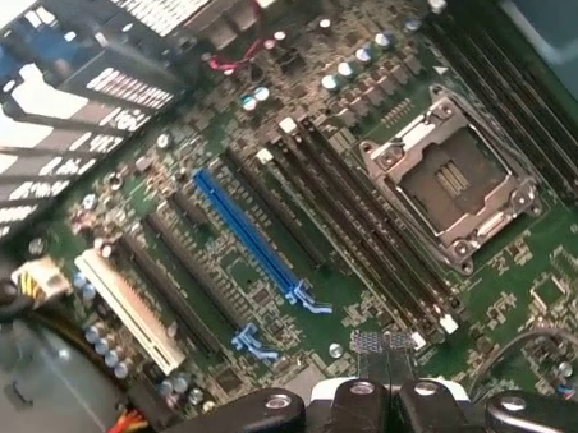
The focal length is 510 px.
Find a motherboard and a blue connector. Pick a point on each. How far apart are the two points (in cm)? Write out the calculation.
Motherboard: pixel (374, 165), depth ≈ 30.8 cm
Blue connector: pixel (293, 290), depth ≈ 29.3 cm
Offset across the image ≈ 8.7 cm
Depth offset = 30.8 - 29.3 = 1.5 cm
Total distance = √(offset across the image² + depth offset²) = √(8.7² + 1.5²) = 8.8 cm
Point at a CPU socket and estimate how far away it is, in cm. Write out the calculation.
Position in the image: (460, 188)
Edges: (409, 124), (500, 231)
Size in pixels = √((500 - 409)² + (231 - 124)²) = 140 px
Actual size ≈ 8.5 cm
Distance from the camera = focal length · actual size / size in pixels = 510 · 8.5 / 140 = 31.0 cm
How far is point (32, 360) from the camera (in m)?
0.265
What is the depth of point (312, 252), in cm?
29.8
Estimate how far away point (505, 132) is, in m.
0.311
